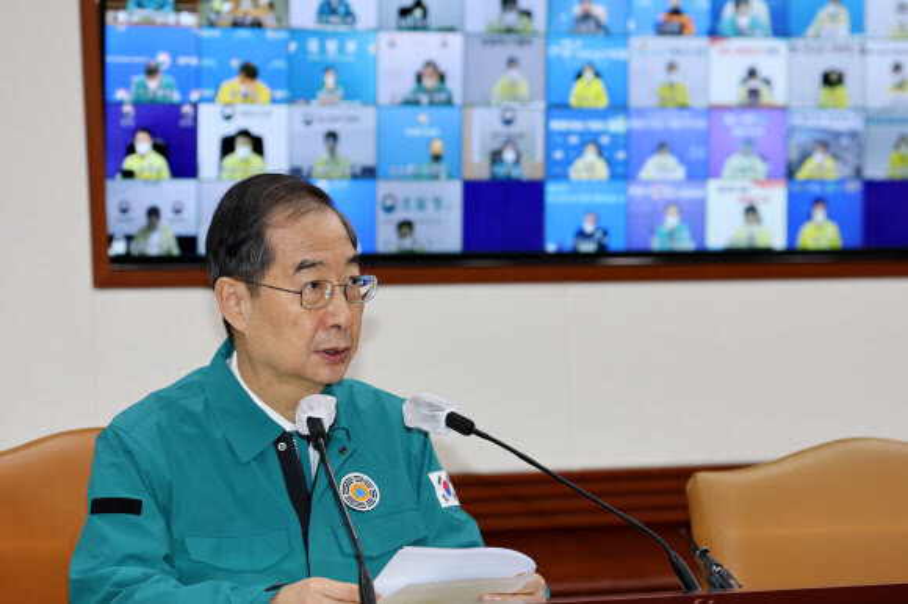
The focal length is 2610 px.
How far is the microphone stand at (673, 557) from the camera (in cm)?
309.1
